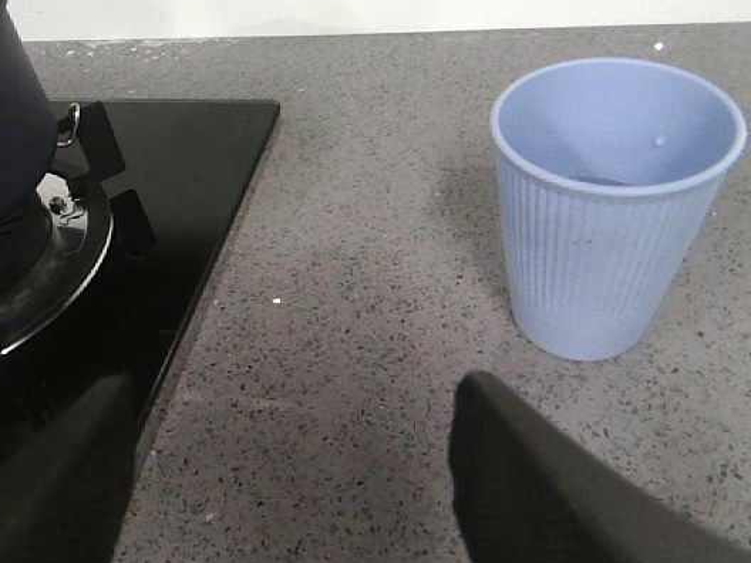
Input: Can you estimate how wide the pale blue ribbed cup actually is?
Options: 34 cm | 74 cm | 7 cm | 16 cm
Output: 7 cm
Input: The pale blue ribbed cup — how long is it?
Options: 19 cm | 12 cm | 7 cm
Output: 12 cm
